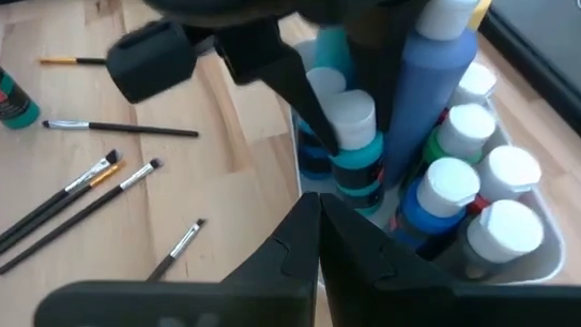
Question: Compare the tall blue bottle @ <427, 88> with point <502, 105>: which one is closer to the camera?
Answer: tall blue bottle @ <427, 88>

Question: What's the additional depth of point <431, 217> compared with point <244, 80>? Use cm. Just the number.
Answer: 4.7

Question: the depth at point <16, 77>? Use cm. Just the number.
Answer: 36.6

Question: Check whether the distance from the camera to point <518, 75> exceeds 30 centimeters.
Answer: Yes

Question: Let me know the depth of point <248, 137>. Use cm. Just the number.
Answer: 32.2

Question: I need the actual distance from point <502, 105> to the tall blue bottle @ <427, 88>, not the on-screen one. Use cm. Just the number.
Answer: 20.6

